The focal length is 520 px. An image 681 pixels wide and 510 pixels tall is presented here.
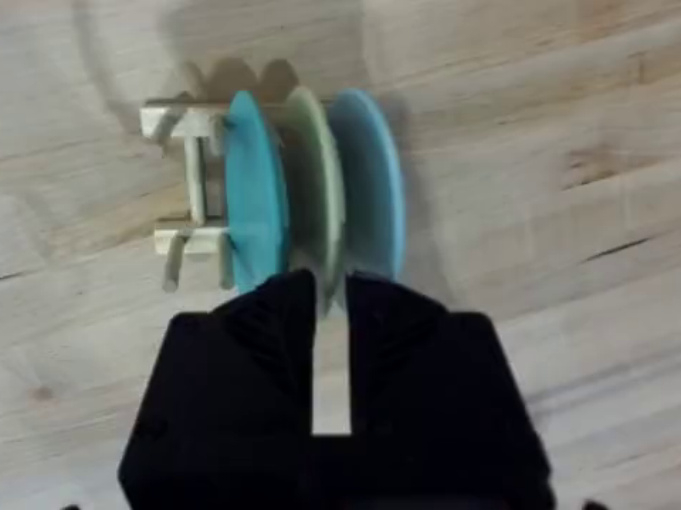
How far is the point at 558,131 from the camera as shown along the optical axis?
32.8 cm

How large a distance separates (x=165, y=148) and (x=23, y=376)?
17.6cm

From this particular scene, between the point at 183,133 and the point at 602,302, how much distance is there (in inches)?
12.67

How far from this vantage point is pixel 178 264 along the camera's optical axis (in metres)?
0.29

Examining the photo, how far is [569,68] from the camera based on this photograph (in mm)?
312

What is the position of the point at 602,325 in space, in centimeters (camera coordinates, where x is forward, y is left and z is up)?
(40.6, -20.1, -5.4)

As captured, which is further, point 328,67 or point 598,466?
point 598,466

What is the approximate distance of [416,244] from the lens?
34.2cm

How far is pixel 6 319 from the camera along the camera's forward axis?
30.6 centimetres

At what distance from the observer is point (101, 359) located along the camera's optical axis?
13.01 inches

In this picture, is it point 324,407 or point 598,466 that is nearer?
point 324,407

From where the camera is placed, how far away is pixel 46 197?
0.924 ft

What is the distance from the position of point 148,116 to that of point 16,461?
260 millimetres

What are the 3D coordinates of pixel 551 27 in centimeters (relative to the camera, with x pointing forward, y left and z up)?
(30.0, -12.1, 13.1)

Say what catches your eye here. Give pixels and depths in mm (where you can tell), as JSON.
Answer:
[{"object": "pale plate", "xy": [314, 184]}, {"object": "teal-blue plate", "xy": [253, 191], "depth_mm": 227}, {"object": "dish rack", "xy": [196, 187], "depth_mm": 285}]

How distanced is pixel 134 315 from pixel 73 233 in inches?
2.48

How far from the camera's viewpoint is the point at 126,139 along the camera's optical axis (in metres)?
0.28

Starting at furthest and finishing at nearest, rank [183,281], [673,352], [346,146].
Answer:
[673,352]
[183,281]
[346,146]
